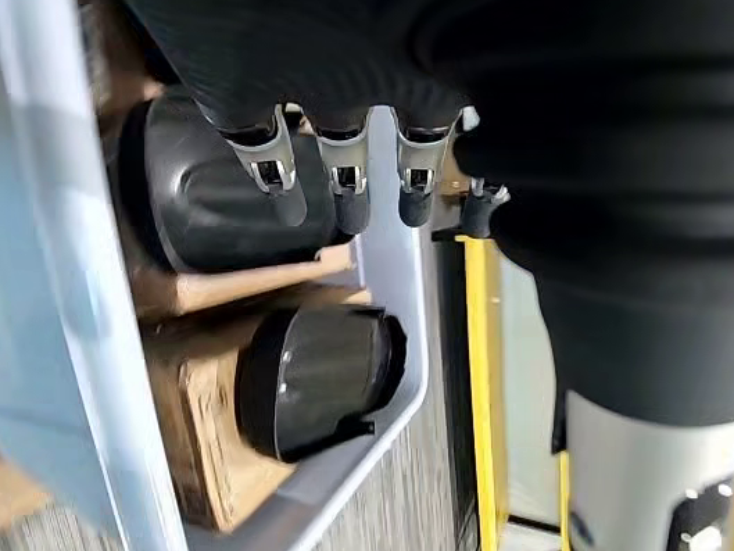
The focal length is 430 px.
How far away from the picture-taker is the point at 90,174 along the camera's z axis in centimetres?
20.9

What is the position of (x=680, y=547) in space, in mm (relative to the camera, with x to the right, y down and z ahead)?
(45, 39, 57)

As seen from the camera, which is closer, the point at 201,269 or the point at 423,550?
the point at 201,269

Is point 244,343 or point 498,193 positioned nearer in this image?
point 498,193

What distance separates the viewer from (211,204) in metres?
0.36

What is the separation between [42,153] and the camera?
0.20 metres

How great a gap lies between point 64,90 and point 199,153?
147 mm

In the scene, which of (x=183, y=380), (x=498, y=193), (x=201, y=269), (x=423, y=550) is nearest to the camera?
(x=498, y=193)

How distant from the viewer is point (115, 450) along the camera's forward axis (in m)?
0.22

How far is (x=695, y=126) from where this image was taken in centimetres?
4.4

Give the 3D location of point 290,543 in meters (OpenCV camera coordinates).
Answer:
(-0.062, 0.217, 0.334)

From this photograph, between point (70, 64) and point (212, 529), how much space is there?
31.2cm

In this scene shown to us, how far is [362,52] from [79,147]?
183 mm

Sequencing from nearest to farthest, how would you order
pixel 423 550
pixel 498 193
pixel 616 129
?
pixel 616 129 < pixel 498 193 < pixel 423 550

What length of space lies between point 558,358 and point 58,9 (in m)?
0.25

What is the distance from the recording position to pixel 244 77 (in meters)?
0.09

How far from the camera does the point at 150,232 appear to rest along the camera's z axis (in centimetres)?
29.8

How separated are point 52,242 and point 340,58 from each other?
19.2 centimetres

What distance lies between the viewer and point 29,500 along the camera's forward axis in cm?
42.1

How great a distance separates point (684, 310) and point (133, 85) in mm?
366

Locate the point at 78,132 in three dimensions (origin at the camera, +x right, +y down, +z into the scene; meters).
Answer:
(-0.130, -0.064, 0.206)

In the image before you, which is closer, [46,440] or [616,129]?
[616,129]

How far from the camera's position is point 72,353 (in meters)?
0.22
